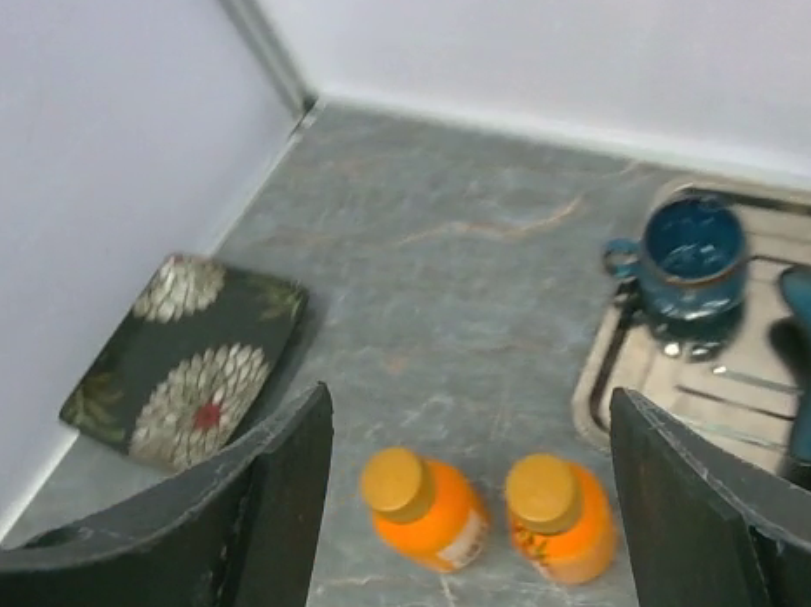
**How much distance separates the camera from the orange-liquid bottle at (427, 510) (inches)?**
15.8 inches

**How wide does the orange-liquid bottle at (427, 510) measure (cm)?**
6.0 centimeters

